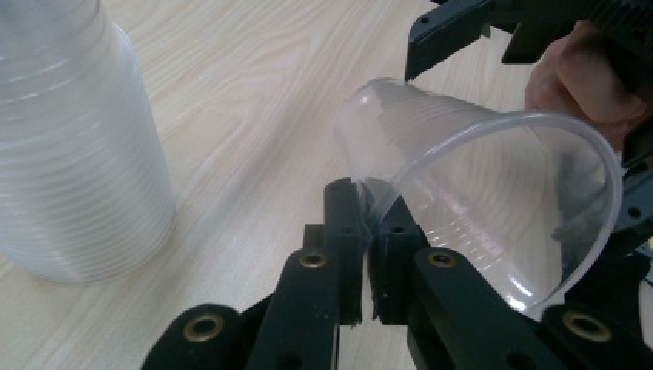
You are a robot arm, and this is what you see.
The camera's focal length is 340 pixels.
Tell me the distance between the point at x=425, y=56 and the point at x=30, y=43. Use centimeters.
12.5 cm
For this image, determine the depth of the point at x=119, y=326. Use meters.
0.144 m
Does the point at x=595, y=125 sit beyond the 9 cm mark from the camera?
Yes
